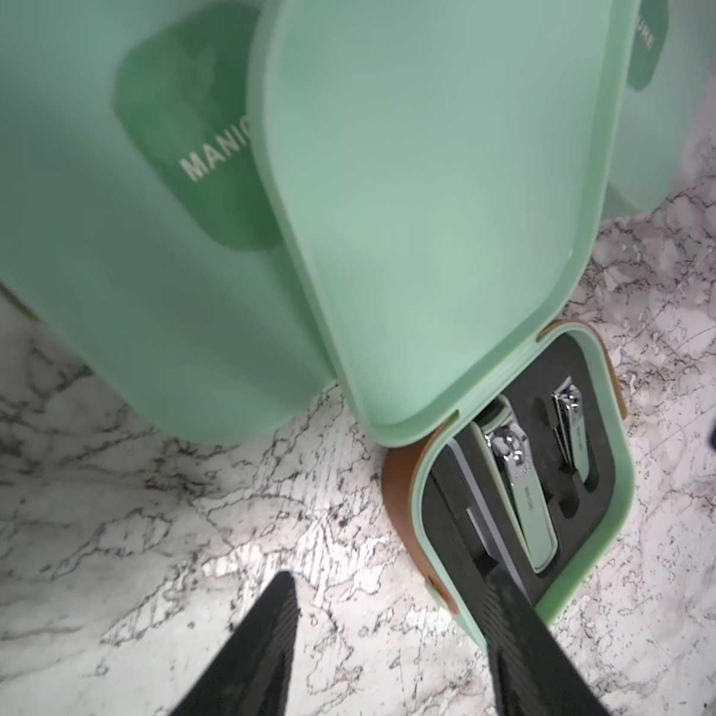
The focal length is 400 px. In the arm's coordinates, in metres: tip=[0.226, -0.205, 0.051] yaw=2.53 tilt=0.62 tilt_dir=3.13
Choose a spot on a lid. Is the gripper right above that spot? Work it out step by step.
Lid: at (432, 115)
Where the gripper would land: (317, 515)
Gap right in the image ≈ 0.006 m
Gap up in the image ≈ 0.097 m
Image right, in the arm's axes = (cos(yaw), sin(yaw)) = (cos(2.53), sin(2.53)) = (-0.819, 0.574)
Image up, in the arm's axes = (-sin(yaw), cos(yaw)) = (-0.574, -0.819)
Move = gap right × image right + gap up × image up = 0.006 × (-0.819, 0.574) + 0.097 × (-0.574, -0.819) = (-0.061, -0.076) m
Goal = tip + move = (0.226, -0.205) + (-0.061, -0.076) = (0.165, -0.281) m
Length of the move = √((-0.061)² + (-0.076)²) = 0.097 m
Lined up (within 0.02 m)? 0.097 ≥ 0.02, so no
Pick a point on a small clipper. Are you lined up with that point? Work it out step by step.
Small clipper: at (568, 396)
Where the gripper would land: (317, 515)
Gap right in the image ≈ 0.103 m
Gap up in the image ≈ 0.029 m
Image right, in the arm's axes = (cos(yaw), sin(yaw)) = (cos(2.53), sin(2.53)) = (-0.819, 0.574)
Image up, in the arm's axes = (-sin(yaw), cos(yaw)) = (-0.574, -0.819)
Move = gap right × image right + gap up × image up = 0.103 × (-0.819, 0.574) + 0.029 × (-0.574, -0.819) = (-0.101, 0.035) m
Goal = tip + move = (0.226, -0.205) + (-0.101, 0.035) = (0.125, -0.170) m
Length of the move = √((-0.101)² + 0.035²) = 0.107 m
Lined up (within 0.02 m)? 0.107 ≥ 0.02, so no
